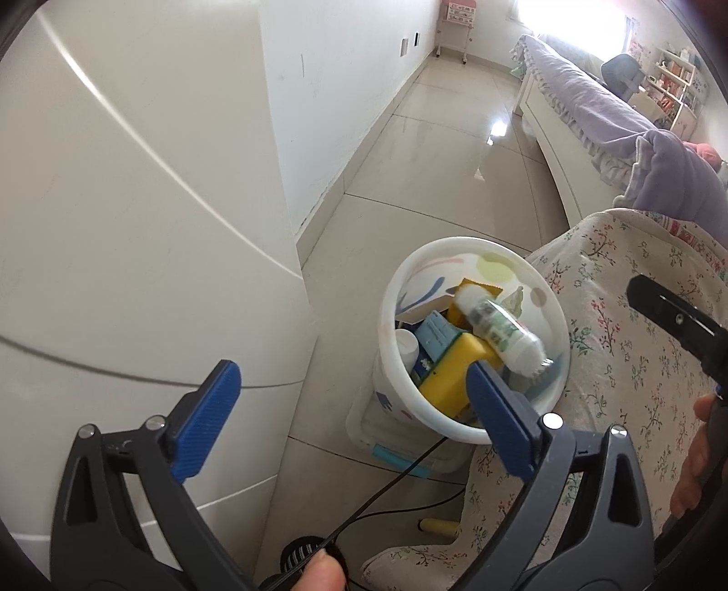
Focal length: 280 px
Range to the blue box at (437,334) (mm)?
260 mm
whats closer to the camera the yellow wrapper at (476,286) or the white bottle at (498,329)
the white bottle
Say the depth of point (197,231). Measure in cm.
12.4 cm
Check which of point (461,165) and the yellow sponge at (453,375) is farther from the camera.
point (461,165)
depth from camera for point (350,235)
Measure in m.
0.659 m
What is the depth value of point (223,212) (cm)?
14.3 cm
